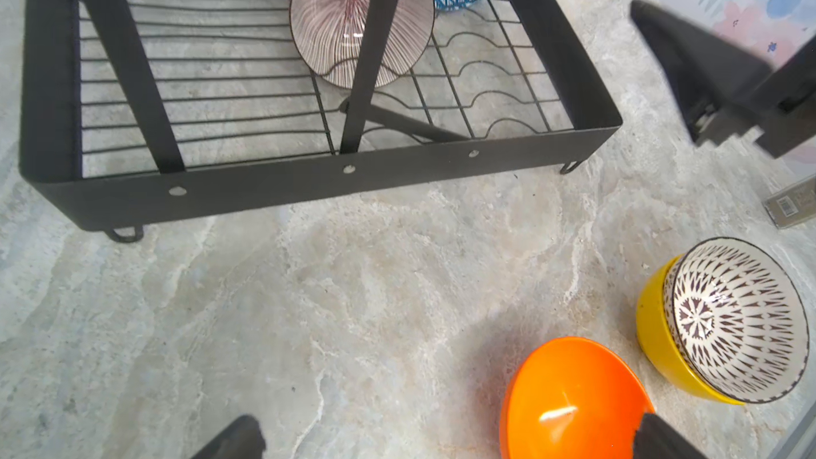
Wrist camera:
Prompt: If the orange bowl located at column 578, row 404 were pushed sideways toward the image's middle, would it go left or right?
Response: left

Prompt: Taking x to grow rightward, would the offset dx = x_centre - x_object for the white lattice bowl located at column 734, row 309 be positive or negative?
Response: negative

Prompt: Within the frame, could more equal-width items be lined up side by side to the right of the white lattice bowl located at column 734, row 309 than to its left?
Response: no

